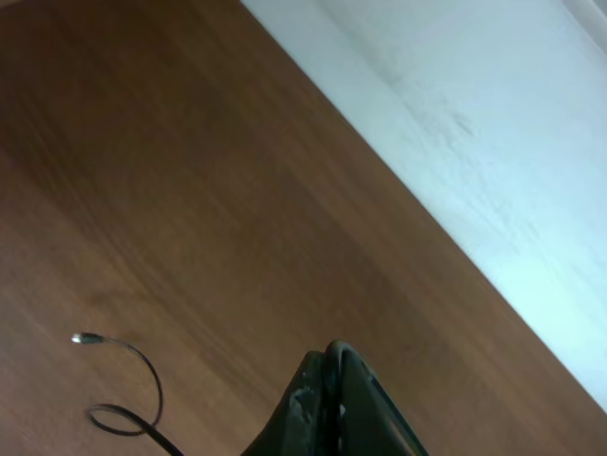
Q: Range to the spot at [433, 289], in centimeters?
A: around 66.6 cm
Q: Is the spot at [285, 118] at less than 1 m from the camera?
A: yes
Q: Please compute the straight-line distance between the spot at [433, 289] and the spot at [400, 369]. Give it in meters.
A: around 0.144 m
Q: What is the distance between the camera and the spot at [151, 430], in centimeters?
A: around 47.6 cm
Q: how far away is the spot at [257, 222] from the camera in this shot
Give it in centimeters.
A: around 59.7 cm
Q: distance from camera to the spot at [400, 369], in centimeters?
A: around 60.5 cm
